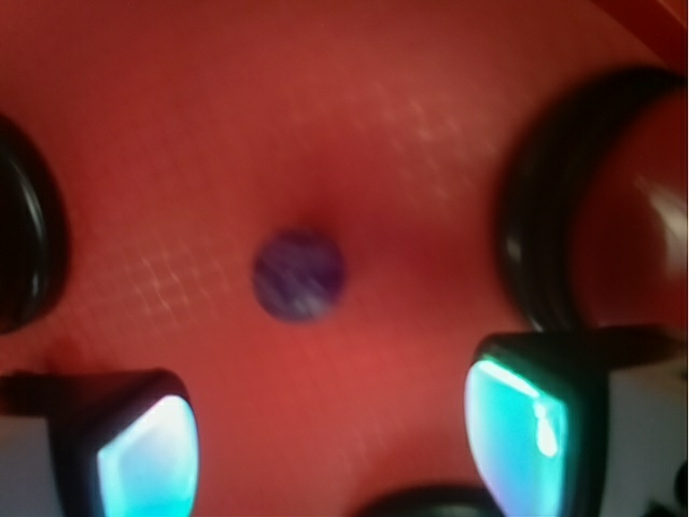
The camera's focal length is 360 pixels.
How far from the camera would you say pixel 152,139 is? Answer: 4.3 inches.
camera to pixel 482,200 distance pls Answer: 4.0 inches.
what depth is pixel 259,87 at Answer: 4.0 inches.
